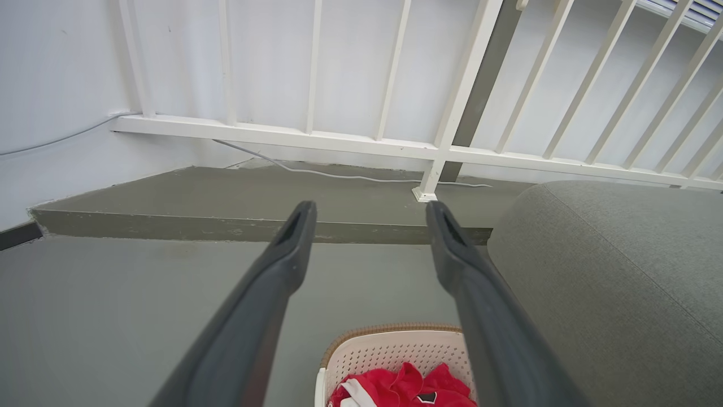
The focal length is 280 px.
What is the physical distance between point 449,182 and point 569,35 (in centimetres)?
59.9

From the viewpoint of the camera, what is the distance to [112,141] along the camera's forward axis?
0.644 metres

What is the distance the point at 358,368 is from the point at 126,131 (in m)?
0.734

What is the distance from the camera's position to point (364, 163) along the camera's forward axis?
1.043 meters

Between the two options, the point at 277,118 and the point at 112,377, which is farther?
the point at 277,118

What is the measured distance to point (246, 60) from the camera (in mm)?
815

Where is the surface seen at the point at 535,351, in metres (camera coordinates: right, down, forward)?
(0.037, 0.033, 0.056)

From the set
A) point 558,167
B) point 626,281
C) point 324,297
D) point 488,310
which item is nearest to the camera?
point 488,310

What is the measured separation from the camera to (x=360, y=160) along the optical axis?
1.032 meters

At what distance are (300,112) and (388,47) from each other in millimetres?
352

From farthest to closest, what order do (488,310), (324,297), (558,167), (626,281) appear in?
1. (558,167)
2. (324,297)
3. (626,281)
4. (488,310)

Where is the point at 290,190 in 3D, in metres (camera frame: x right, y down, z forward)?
(-0.208, -0.012, 0.818)

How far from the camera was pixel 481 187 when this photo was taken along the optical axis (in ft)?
3.469

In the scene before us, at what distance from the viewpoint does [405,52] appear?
2.888 ft

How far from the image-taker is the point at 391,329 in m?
0.445

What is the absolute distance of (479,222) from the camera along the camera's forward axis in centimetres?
85.1

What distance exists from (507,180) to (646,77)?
0.536m

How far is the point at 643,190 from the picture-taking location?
566 mm

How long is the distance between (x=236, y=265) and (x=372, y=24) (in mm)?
776

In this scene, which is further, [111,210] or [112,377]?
[111,210]

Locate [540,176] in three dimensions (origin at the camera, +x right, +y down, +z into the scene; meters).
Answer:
(0.765, -0.078, 1.165)

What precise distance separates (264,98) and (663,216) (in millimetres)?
1013

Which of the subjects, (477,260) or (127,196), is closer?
(477,260)
